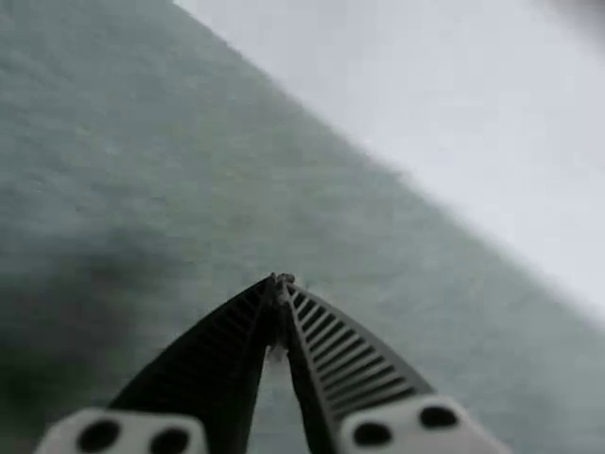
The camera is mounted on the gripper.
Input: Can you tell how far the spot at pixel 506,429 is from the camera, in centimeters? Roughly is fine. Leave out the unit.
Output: 28
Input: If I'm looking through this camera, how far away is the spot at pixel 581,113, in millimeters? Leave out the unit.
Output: 367
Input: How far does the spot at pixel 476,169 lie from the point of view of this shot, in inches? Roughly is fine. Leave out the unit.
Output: 17
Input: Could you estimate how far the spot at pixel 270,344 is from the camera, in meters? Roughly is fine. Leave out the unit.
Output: 0.12
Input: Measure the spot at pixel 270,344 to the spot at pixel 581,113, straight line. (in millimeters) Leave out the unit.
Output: 373
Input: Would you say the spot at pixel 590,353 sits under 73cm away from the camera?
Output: Yes
